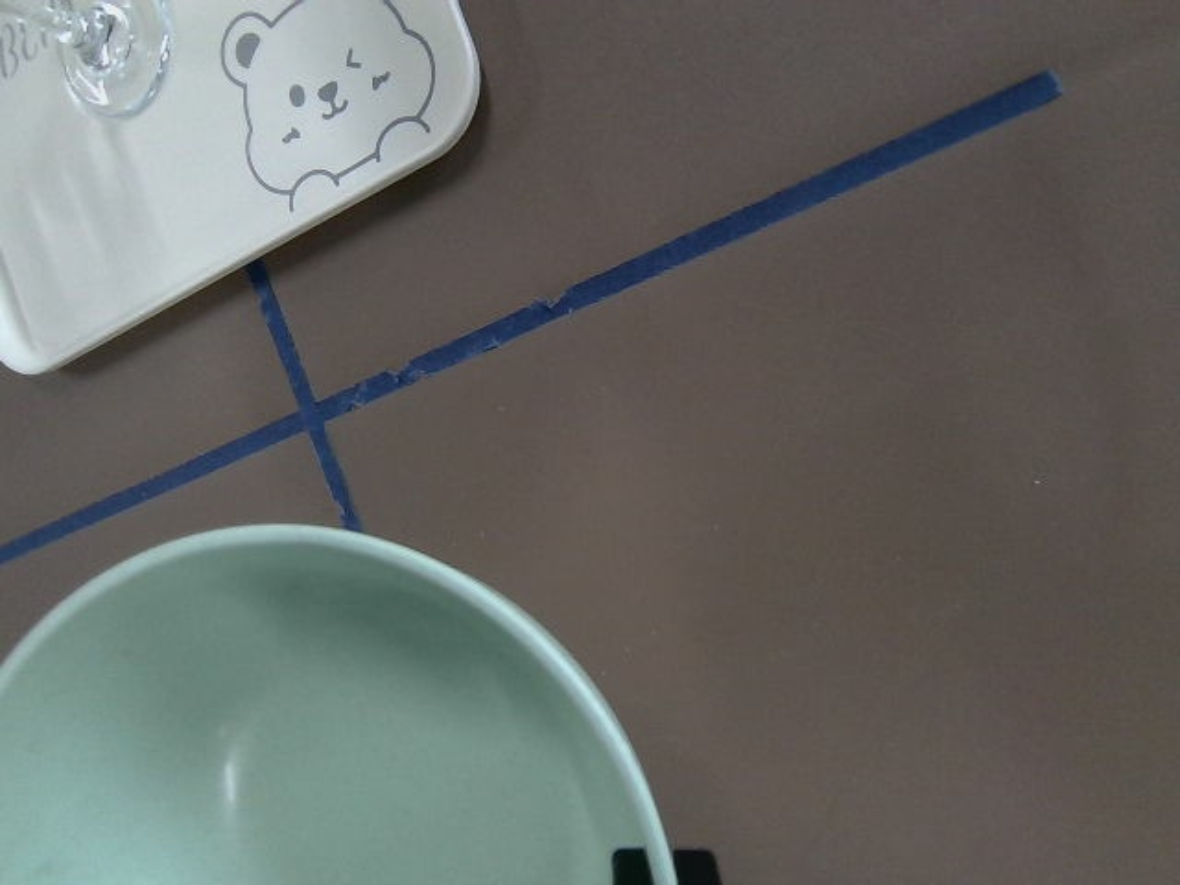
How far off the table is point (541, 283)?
0.0 inches
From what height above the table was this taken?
12.8 inches
